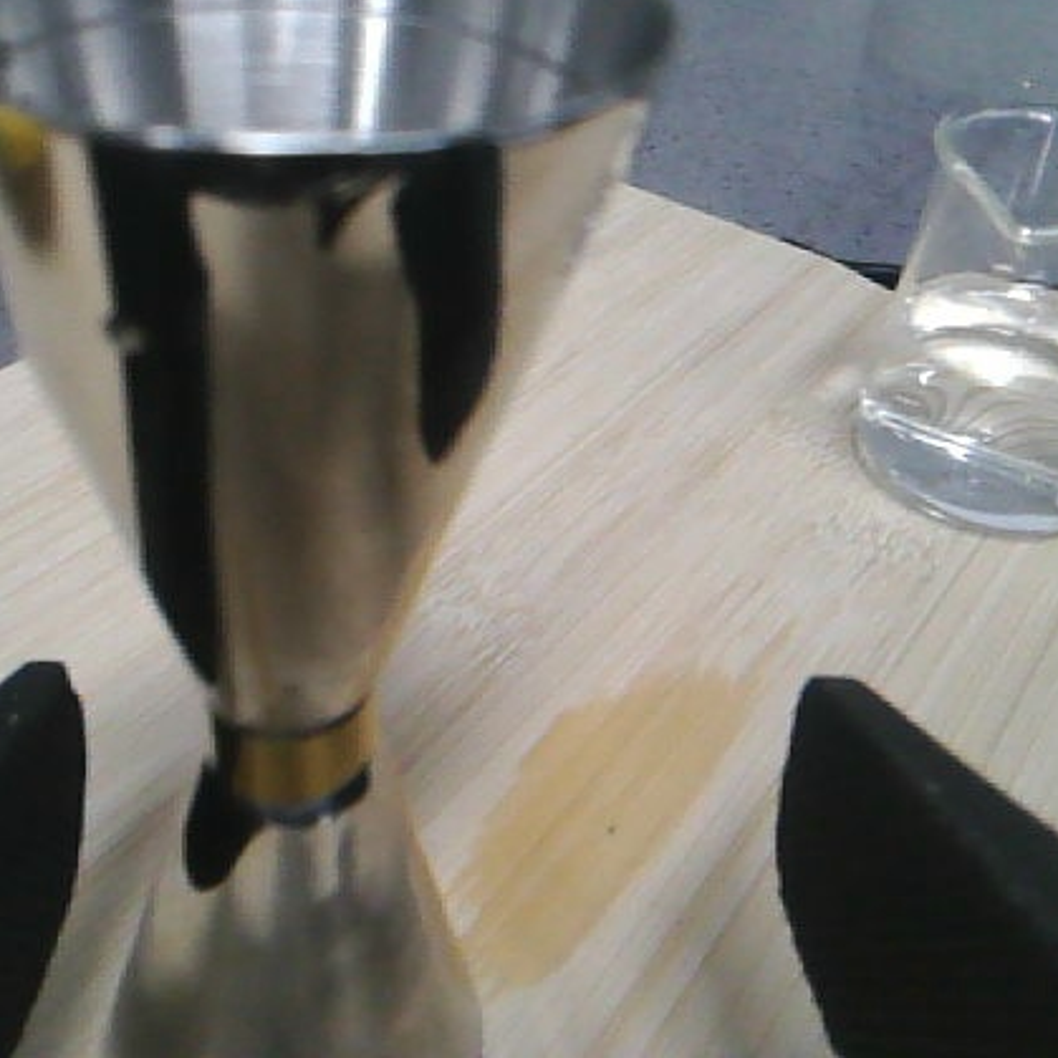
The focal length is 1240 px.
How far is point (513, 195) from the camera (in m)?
0.066
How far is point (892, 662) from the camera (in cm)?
19.0
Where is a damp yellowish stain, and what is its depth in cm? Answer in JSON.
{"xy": [607, 806], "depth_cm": 16.5}
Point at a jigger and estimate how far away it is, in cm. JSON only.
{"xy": [299, 400], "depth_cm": 6.8}
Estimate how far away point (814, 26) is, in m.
0.500
